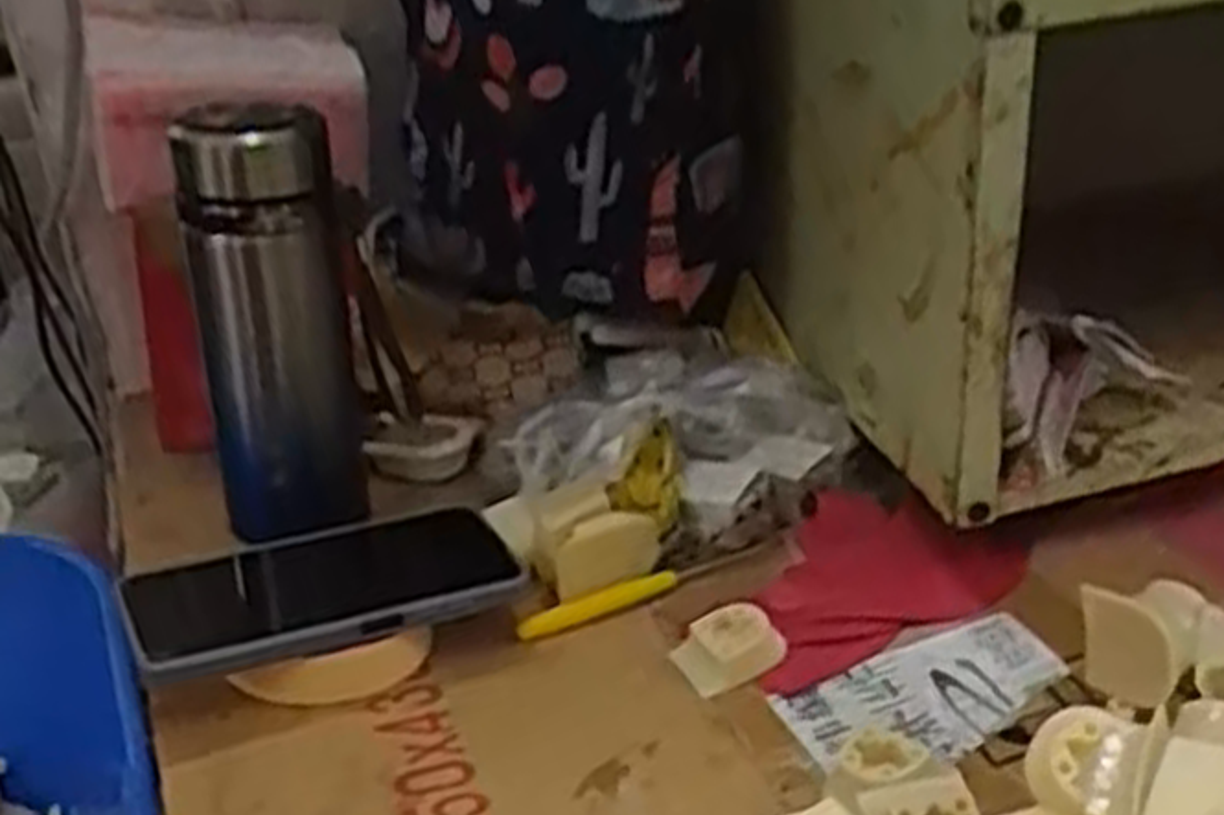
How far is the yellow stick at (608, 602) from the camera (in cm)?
67.0
